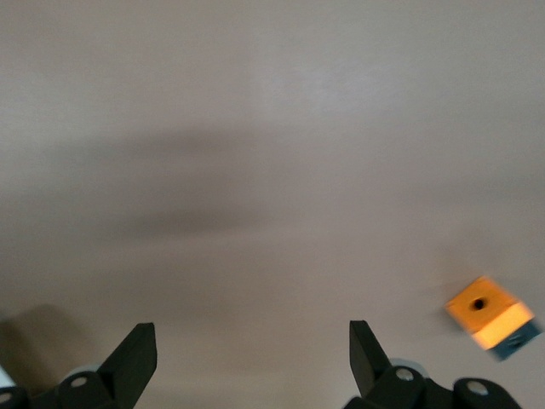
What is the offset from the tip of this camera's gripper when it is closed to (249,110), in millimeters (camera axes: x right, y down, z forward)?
(-22, -183, 261)

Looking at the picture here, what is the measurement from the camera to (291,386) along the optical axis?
1.798ft

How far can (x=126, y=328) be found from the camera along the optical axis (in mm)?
505

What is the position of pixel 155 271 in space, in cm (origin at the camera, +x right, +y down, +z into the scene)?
(-17.4, 9.6, 48.1)

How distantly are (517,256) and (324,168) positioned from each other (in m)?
0.331

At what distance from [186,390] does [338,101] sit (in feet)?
1.673

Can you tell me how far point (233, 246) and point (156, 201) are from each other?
4.91 inches

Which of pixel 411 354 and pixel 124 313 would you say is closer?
pixel 124 313

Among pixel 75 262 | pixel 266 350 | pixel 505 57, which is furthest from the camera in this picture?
pixel 266 350

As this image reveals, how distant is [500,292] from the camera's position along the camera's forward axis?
1.508 feet

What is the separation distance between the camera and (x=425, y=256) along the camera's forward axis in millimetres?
491

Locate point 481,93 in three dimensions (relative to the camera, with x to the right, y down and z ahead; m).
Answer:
(0.272, -0.148, 0.429)

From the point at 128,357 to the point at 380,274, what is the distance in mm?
435

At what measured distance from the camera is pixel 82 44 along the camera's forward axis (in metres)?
0.396

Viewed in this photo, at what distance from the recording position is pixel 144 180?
0.445 meters

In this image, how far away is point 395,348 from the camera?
53.5 centimetres

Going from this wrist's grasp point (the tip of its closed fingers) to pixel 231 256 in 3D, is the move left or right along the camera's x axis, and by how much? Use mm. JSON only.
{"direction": "left", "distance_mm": 52}

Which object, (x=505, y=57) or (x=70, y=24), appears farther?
(x=505, y=57)

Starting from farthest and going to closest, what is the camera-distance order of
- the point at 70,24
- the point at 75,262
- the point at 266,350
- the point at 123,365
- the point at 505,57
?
the point at 266,350
the point at 75,262
the point at 505,57
the point at 70,24
the point at 123,365

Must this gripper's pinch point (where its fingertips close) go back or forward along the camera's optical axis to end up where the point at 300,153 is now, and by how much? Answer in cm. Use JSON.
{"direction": "forward", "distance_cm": 27.9}

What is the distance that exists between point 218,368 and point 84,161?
374mm

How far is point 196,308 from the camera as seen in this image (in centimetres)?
50.0

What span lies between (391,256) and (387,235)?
3.4 centimetres

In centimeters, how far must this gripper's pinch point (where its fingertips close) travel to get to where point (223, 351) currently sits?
40.5

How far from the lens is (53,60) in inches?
15.76

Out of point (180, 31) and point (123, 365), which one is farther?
point (180, 31)

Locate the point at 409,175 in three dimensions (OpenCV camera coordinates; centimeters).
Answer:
(18.7, -4.1, 45.6)
